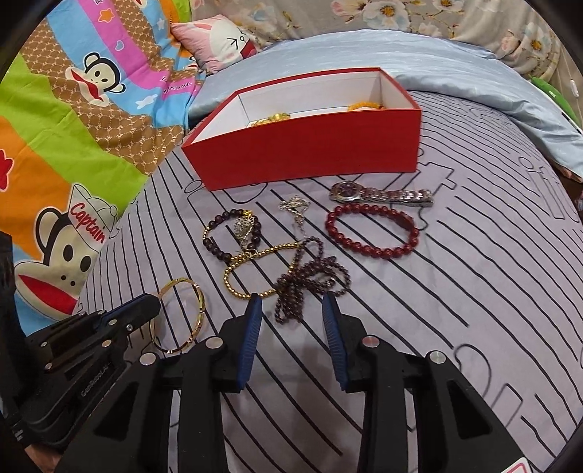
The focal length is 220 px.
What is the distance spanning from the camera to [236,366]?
6.9cm

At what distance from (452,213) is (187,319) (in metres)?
0.236

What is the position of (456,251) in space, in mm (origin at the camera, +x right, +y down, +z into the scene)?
(122, 5, 136)

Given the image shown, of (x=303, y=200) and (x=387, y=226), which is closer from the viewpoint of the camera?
(x=387, y=226)

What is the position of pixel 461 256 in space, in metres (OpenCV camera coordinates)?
(0.125, 0.009, 0.133)

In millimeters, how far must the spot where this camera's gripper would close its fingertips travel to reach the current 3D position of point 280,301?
24

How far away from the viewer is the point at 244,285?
0.552 feet

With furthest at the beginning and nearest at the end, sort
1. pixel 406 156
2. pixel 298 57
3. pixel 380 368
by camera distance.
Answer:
pixel 298 57 > pixel 406 156 > pixel 380 368

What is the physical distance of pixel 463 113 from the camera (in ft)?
0.768

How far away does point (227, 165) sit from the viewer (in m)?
0.211

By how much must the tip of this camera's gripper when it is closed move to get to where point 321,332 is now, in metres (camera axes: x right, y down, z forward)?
(0.017, 0.019, 0.006)

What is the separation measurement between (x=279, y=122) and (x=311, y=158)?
4.6 centimetres

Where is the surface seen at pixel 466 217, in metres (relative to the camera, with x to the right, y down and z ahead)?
(0.146, -0.023, 0.147)

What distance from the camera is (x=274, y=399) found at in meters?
0.115

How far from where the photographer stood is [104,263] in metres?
0.234

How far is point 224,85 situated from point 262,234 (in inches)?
20.08

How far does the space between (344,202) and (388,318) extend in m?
0.102

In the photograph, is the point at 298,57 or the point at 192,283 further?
the point at 298,57

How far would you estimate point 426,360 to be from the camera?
0.207ft

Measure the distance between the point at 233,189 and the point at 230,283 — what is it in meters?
0.113

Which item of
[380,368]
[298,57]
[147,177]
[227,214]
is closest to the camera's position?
[380,368]

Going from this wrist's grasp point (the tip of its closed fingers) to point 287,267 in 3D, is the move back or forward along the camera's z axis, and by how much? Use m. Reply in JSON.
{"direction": "forward", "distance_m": 0.039}

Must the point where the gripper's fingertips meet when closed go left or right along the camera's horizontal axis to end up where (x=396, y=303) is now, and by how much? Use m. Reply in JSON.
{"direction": "right", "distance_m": 0.066}

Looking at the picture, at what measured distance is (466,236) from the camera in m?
0.139

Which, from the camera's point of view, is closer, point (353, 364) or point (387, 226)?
point (353, 364)

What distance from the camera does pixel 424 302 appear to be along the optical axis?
12.6 cm

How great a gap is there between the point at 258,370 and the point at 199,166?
20.1 centimetres
